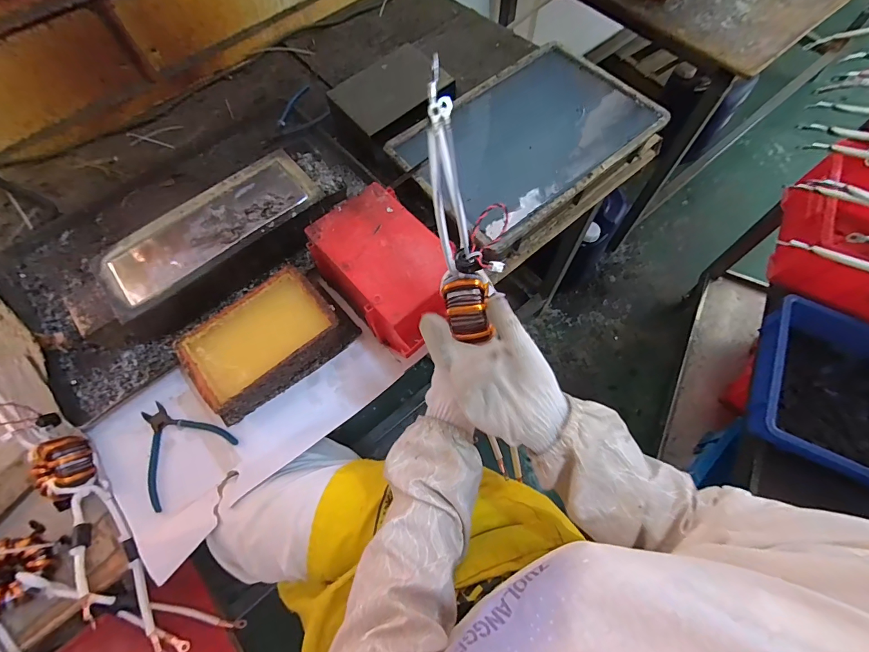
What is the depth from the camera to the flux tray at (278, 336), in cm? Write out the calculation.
Edge pixels: (198, 394), (331, 304)
True span parallel to the image plane ~ 23.8 cm
Span in pixels = sqrt((331 - 198)**2 + (394 - 304)**2) = 161 px
Focal length ~ 390 px
Depth = focal length * true span / span in pixels = 390 * 23.8 / 161 = 57.7 cm
